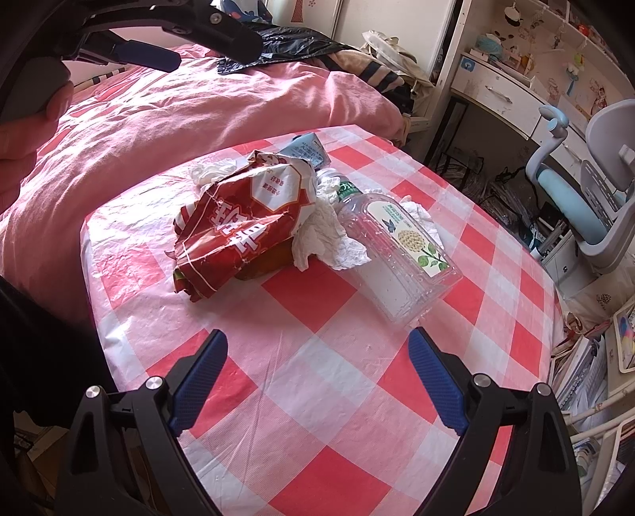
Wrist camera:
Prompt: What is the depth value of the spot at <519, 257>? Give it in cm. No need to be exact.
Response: 28cm.

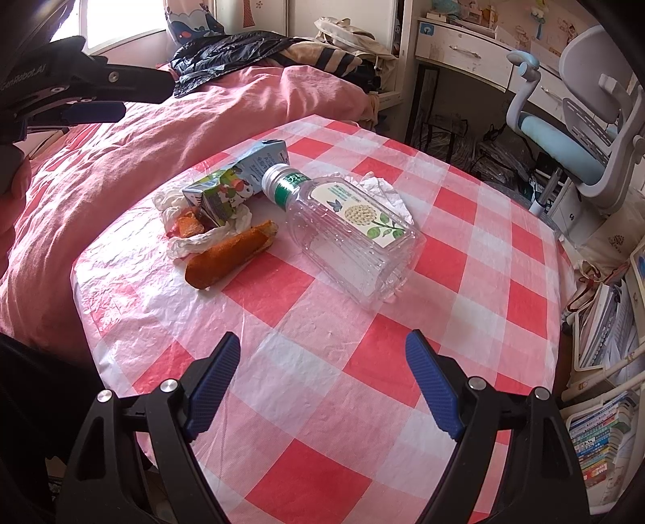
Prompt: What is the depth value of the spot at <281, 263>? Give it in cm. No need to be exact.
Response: 21cm.

